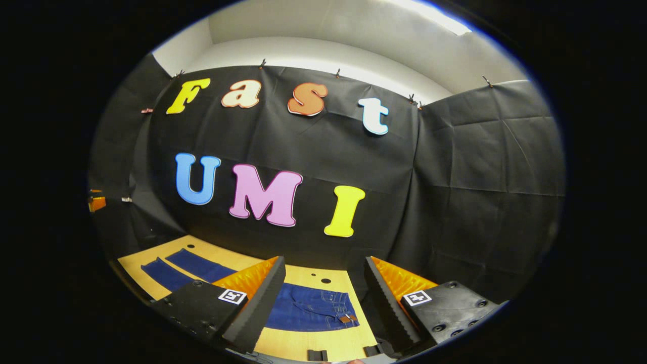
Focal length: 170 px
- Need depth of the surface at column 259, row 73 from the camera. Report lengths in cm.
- Roughly 80.7 cm.
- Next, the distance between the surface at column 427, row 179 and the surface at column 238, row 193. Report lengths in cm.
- Roughly 112.3 cm.
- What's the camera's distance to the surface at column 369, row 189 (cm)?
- Roughly 92.5 cm.
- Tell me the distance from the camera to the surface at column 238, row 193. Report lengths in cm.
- Roughly 80.6 cm.
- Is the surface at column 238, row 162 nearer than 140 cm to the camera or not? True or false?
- True.
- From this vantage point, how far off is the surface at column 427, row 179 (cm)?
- Roughly 86.6 cm.
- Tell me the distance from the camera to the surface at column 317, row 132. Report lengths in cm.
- Roughly 88.6 cm.
